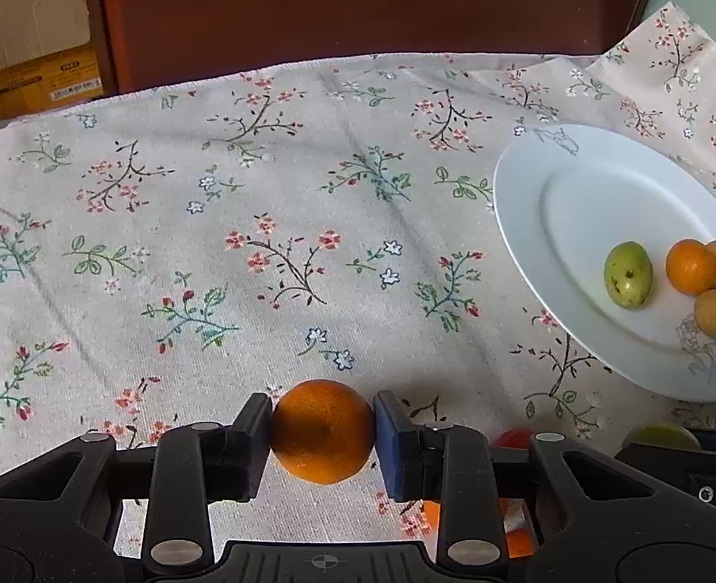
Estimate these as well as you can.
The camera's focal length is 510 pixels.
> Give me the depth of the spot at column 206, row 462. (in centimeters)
9.9 cm from the camera.
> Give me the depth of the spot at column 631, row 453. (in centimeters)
About 14.3 cm from the camera.
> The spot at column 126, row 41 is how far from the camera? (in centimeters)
Looks like 27.0 cm.
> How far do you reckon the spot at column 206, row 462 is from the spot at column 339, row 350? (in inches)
Around 4.6 in, point to point.
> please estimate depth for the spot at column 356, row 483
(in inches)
It's 7.1 in away.
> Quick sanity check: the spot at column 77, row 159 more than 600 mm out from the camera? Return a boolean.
false
